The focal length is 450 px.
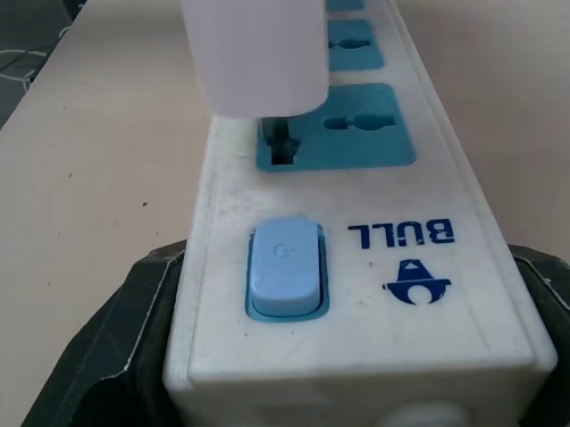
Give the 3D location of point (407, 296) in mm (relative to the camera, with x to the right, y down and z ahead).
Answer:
(18, 13, 67)

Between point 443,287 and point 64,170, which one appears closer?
point 443,287

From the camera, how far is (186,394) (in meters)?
0.061

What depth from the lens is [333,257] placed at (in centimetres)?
7.3

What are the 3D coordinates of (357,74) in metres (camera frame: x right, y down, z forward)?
(0.019, -0.036, 0.115)

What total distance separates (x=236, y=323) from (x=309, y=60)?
4.3cm

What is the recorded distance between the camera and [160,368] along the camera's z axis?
0.209 ft

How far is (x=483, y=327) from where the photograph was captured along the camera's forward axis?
6.3 centimetres

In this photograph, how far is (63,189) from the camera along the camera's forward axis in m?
0.150

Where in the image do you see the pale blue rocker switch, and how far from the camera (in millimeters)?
(283, 267), 69 millimeters

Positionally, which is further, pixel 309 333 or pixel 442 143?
pixel 442 143

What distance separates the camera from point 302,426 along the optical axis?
0.067m

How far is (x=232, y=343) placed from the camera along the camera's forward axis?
63mm

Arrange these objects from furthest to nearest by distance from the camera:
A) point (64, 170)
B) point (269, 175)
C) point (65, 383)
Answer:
point (64, 170), point (269, 175), point (65, 383)

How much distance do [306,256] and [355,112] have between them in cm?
4.5

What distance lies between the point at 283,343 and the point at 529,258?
0.045 meters

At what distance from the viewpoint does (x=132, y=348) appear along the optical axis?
0.061 m

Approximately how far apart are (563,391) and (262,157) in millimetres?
65
